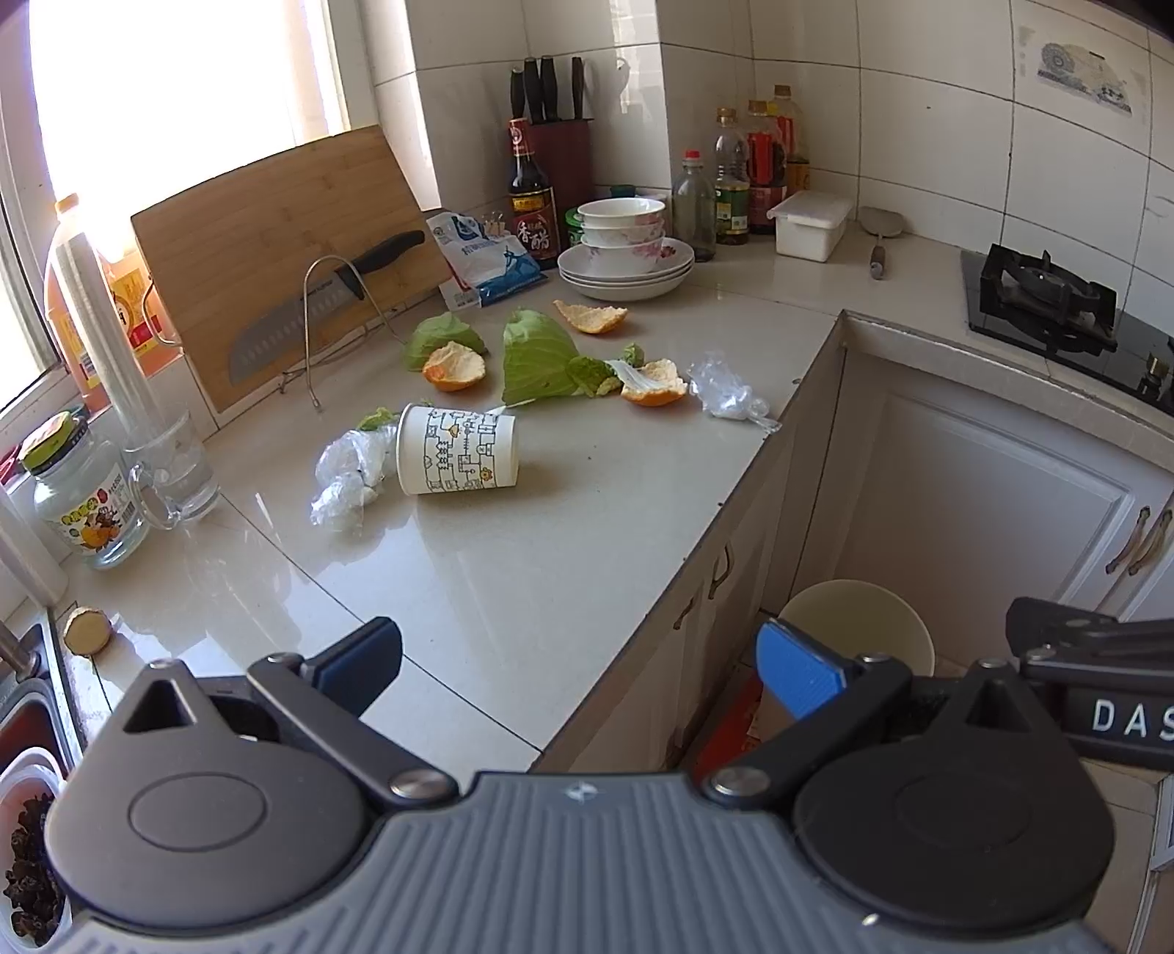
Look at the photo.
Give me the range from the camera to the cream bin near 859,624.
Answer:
It's 77.2cm away.
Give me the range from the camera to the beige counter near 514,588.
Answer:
It's 34.8cm away.
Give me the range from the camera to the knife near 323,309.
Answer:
It's 54.9cm away.
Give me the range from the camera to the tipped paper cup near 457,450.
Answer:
It's 38.7cm away.
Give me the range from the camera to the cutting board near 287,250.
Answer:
It's 51.4cm away.
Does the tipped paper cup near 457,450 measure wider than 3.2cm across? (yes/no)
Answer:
yes
